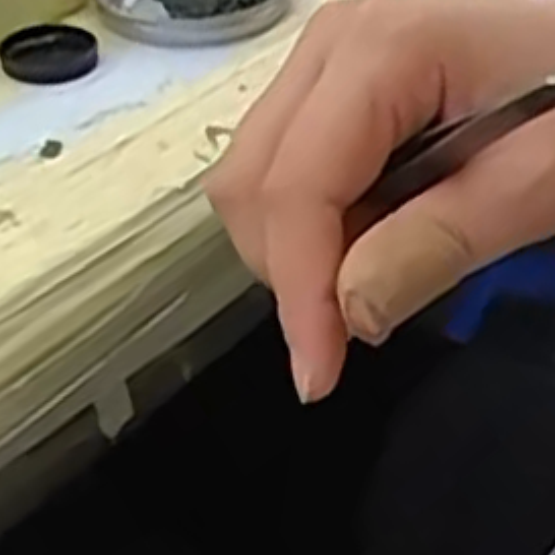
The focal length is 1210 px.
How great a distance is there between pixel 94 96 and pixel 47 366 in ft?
0.446

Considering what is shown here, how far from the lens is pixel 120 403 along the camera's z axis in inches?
15.59

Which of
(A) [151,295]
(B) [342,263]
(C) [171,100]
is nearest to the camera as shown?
(B) [342,263]

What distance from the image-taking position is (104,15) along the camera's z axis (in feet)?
1.630

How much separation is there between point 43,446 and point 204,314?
0.076 m

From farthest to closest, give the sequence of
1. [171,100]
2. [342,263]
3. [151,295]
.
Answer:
1. [171,100]
2. [151,295]
3. [342,263]

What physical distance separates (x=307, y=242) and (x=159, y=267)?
0.447ft

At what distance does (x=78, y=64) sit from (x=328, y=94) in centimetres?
22.4

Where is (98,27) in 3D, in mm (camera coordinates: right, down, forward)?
(-68, -96, 481)

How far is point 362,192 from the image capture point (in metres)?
0.264

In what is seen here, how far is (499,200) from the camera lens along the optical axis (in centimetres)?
26.3

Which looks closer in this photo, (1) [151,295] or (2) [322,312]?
(2) [322,312]

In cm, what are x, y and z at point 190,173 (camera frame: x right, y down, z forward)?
(-2.8, -3.3, 39.9)

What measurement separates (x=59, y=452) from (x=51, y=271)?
2.41 inches

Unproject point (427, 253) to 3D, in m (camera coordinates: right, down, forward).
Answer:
(0.032, -0.005, 0.255)

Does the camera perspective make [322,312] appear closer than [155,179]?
Yes

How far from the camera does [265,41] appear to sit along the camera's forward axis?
480 mm

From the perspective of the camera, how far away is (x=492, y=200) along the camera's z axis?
0.862 feet

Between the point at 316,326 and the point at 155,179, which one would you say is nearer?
the point at 316,326

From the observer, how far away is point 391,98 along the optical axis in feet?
0.850

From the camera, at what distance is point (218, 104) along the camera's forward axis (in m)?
0.439

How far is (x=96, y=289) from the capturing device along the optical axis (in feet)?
1.200

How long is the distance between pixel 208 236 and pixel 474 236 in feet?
0.505
